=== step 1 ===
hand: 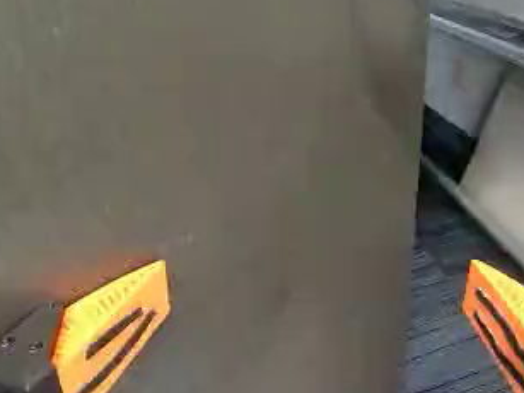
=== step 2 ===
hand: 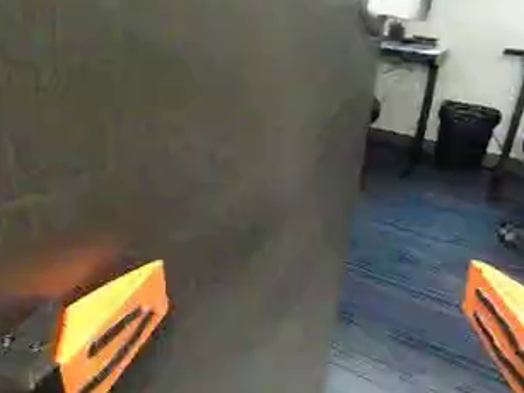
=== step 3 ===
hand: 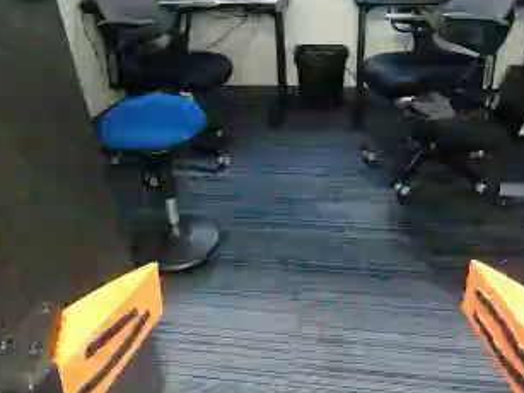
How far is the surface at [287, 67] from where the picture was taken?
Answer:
298.3 cm
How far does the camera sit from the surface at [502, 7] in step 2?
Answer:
226.3 cm
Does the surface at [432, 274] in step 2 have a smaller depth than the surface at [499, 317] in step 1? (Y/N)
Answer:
N
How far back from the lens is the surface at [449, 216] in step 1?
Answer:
140.7 cm
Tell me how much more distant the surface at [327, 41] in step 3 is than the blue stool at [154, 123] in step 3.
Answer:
156.0 cm
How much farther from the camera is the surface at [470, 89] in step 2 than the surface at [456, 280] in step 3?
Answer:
121.1 cm
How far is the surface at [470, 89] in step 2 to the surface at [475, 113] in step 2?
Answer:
22.5 cm
